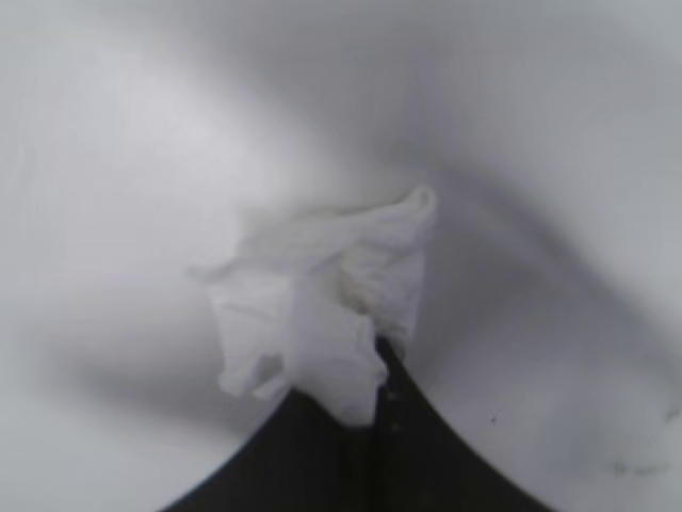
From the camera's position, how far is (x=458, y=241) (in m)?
0.115

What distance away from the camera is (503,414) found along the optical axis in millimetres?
130

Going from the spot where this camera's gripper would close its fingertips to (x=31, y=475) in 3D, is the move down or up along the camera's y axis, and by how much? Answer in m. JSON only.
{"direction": "down", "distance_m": 0.024}

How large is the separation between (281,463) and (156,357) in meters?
0.059

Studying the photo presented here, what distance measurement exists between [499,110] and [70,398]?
114 mm

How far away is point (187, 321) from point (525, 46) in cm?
9.1

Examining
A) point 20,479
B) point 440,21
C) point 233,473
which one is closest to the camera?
point 233,473

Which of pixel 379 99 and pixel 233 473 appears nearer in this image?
pixel 233 473

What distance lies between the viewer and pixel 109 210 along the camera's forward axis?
10.7cm

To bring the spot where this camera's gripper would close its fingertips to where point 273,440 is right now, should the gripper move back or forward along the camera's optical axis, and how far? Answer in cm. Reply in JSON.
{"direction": "back", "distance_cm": 4.2}

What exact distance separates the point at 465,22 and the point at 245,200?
0.181 feet

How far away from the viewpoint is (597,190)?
114 millimetres

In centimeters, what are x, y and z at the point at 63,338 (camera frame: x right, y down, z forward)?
(-6.2, 2.2, 11.6)

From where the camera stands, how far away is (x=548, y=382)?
0.128 metres

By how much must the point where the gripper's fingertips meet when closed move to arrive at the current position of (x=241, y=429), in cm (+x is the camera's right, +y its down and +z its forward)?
(-2.7, 1.3, 0.6)

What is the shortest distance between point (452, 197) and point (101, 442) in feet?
0.327

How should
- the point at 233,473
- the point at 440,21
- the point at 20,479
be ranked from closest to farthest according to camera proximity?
the point at 233,473 → the point at 440,21 → the point at 20,479

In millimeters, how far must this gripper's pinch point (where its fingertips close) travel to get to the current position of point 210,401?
34

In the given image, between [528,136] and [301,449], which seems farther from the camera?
[528,136]

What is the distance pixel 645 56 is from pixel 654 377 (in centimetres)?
7.7

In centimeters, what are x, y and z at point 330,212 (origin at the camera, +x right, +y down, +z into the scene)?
(-0.3, -0.6, 10.9)

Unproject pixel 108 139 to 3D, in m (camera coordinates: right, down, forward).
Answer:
(-0.046, -0.020, 0.103)

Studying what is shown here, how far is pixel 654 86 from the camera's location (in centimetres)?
10.8

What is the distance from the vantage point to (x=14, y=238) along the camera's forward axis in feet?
0.353

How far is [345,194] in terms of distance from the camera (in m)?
0.109

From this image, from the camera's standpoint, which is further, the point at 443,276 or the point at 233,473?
the point at 443,276

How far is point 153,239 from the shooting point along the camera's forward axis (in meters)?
0.110
